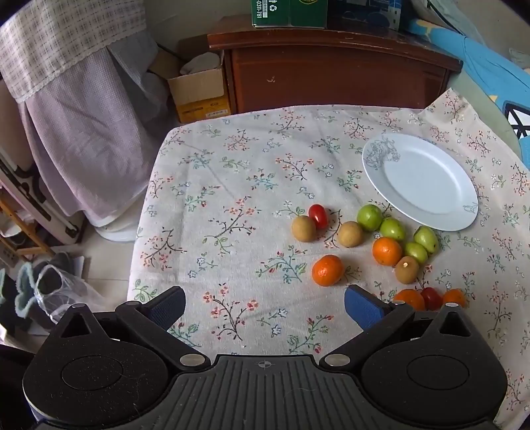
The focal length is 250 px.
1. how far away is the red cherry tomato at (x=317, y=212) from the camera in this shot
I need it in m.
roughly 0.274 m
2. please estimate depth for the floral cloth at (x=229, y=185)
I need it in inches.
roughly 12.8 in
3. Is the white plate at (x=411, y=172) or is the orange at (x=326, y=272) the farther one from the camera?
the white plate
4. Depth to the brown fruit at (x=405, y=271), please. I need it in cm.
roughly 22.0 cm
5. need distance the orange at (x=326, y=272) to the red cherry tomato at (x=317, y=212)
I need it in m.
roughly 0.079 m
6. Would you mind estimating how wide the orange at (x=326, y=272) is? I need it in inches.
roughly 1.2 in
